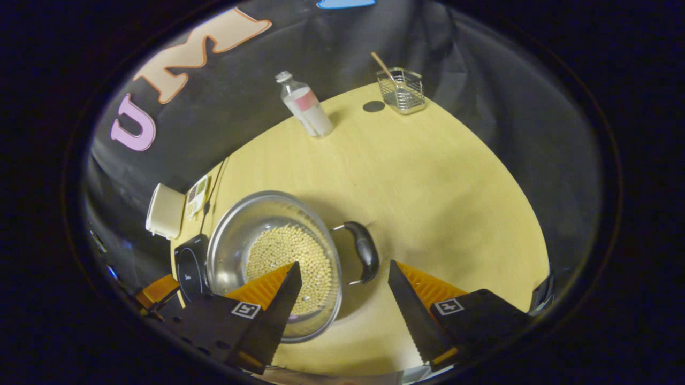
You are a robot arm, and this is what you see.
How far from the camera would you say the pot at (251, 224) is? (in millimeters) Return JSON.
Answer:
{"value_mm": 283}
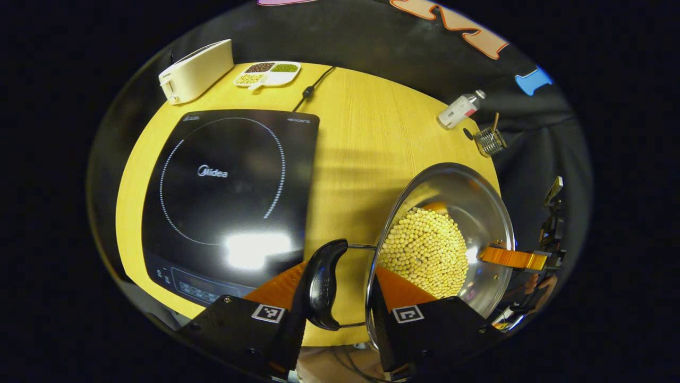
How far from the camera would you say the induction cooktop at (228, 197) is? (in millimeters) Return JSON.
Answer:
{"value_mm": 172}
